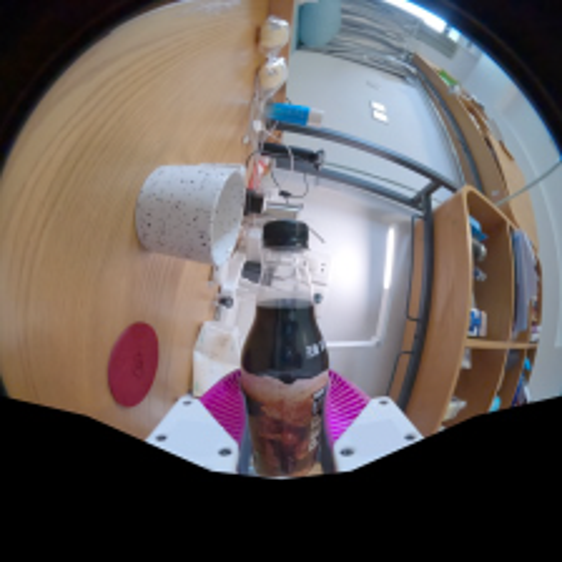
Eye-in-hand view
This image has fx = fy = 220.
Who is nearer to the camera, the spot at pixel (139, 159) or the spot at pixel (355, 111)?
the spot at pixel (139, 159)

What is the depth value of the spot at pixel (234, 237)?
20.7 centimeters

If you measured from the camera, would the spot at pixel (397, 347) or the spot at pixel (176, 292) be closer?
the spot at pixel (176, 292)

how far away is the spot at pixel (239, 206) from the camera in this shot
20.0 centimeters

distance the spot at pixel (234, 237) and the spot at pixel (176, 292)
10.3 centimeters

Depth estimate for the spot at pixel (214, 309), please.
41.1 centimeters

Could you work out the distance between the spot at pixel (239, 206) and the spot at pixel (397, 347)?
62.1 centimeters

